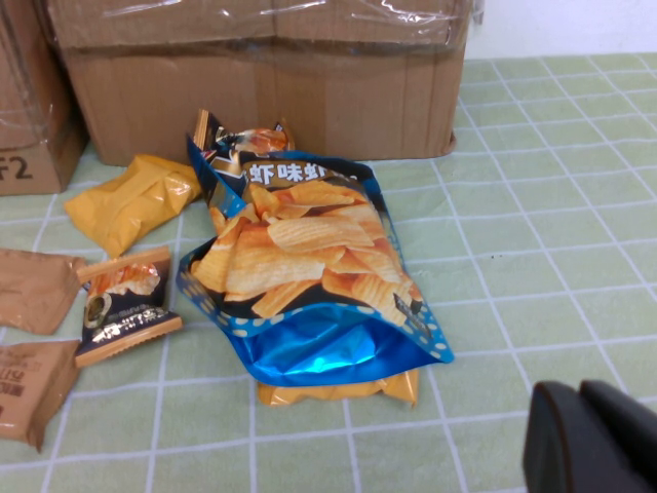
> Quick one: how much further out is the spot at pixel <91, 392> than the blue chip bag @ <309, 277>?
Depth difference is 4.5 centimetres.
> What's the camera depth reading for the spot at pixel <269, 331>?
About 30.1 centimetres from the camera.
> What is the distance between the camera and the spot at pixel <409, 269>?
The depth is 40.3 centimetres.
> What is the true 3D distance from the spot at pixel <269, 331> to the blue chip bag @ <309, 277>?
The distance is about 3.4 centimetres.
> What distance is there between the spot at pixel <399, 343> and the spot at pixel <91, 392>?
Looks like 16.6 centimetres.
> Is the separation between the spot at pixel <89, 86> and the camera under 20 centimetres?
No
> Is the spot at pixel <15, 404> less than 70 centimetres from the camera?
Yes
